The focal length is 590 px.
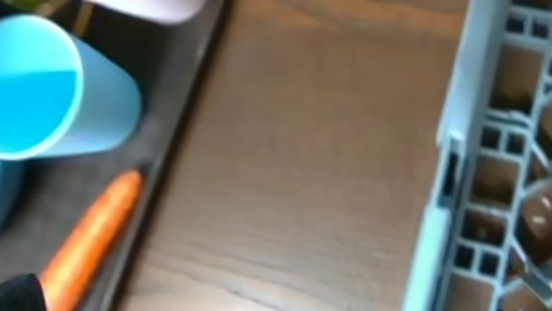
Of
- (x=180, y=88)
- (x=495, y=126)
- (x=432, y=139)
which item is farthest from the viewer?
(x=180, y=88)

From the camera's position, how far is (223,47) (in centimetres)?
38.1

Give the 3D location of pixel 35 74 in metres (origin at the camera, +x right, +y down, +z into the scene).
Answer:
(-0.137, -0.047, 0.345)

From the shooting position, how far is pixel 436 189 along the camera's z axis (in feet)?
0.783

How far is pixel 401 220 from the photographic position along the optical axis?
341mm

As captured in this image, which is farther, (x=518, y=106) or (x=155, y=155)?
(x=155, y=155)

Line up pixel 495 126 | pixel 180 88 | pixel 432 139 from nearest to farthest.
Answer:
pixel 495 126 → pixel 432 139 → pixel 180 88

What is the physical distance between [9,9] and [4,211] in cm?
14.3

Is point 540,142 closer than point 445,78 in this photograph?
Yes

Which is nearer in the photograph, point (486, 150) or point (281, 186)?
point (486, 150)

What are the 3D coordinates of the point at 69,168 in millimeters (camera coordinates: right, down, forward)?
(-136, 7, 402)

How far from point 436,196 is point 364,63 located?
138 millimetres

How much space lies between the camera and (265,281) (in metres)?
0.362

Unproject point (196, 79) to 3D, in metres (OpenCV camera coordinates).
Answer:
(-0.050, -0.049, 0.383)

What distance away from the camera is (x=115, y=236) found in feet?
1.227

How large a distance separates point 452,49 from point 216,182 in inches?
6.58

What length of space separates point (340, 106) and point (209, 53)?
0.311 feet

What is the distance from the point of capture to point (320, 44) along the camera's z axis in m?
0.363

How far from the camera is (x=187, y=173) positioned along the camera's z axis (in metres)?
0.381

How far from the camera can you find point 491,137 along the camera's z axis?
0.314 m

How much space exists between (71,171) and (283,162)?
5.70 inches

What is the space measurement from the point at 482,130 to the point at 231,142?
0.509 ft

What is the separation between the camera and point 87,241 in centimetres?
36.9
